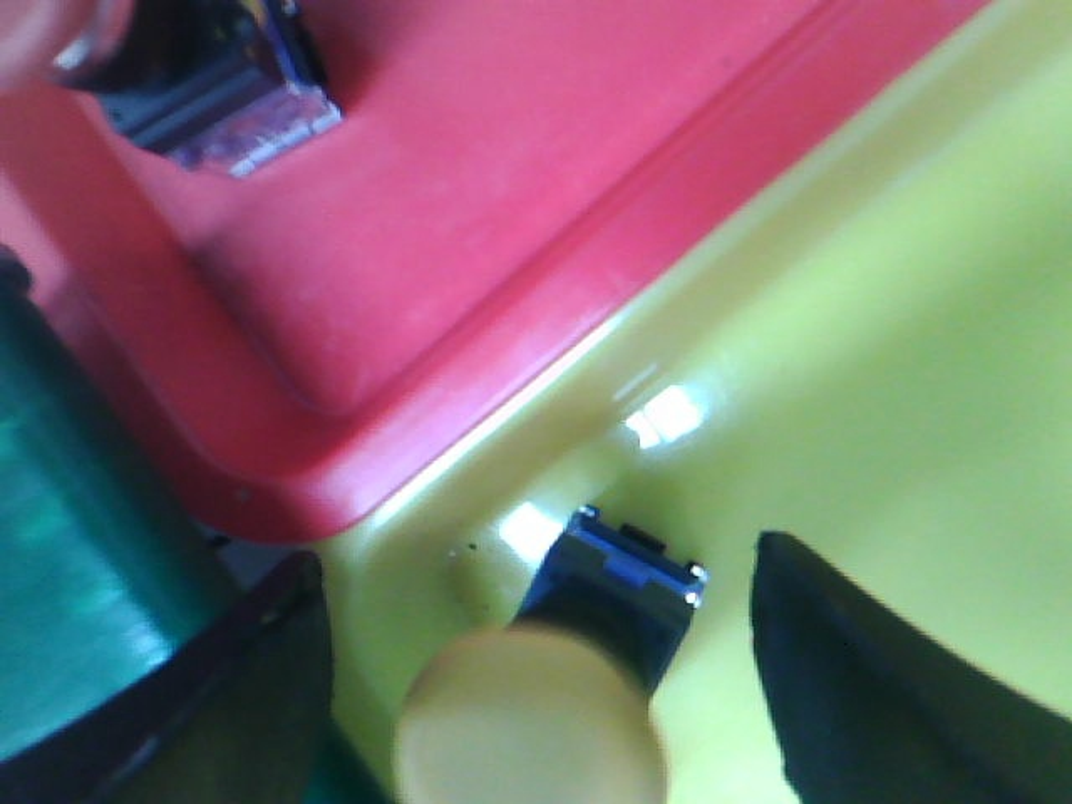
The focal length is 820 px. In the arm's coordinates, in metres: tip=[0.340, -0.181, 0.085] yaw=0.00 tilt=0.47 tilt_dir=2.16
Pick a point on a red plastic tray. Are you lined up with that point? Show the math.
Red plastic tray: at (298, 327)
Where the gripper would land: (546, 607)
Gap right in the picture: about -0.069 m
Gap up in the picture: about 0.048 m
Picture right, in the arm's axes = (cos(yaw), sin(yaw)) = (cos(0.00), sin(0.00)) = (1.000, 0.000)
Picture up, in the arm's axes = (-sin(yaw), cos(yaw)) = (0.000, 1.000)
Move = gap right * picture right + gap up * picture up = -0.069 * (1.000, 0.000) + 0.048 * (0.000, 1.000) = (-0.069, 0.048) m
Goal = tip + move = (0.340, -0.181) + (-0.069, 0.048) = (0.271, -0.133) m
Length of the move = sqrt((-0.069)^2 + 0.048^2) = 0.084 m
Lined up (within 0.02 m)? 0.084 >= 0.02, so no
